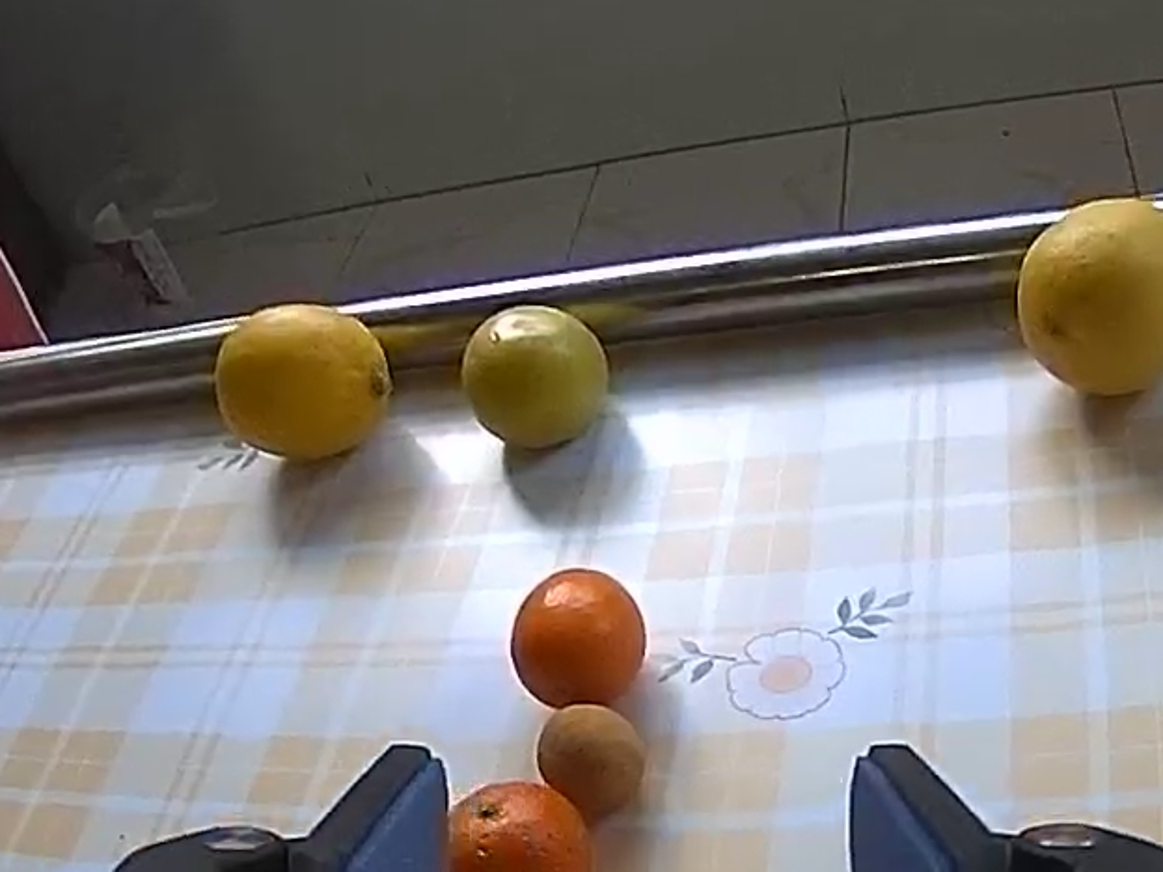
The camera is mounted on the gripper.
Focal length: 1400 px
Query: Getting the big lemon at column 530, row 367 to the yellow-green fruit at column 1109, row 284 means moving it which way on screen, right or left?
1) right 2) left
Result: 1) right
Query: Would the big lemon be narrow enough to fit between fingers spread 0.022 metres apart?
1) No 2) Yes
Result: 1) No
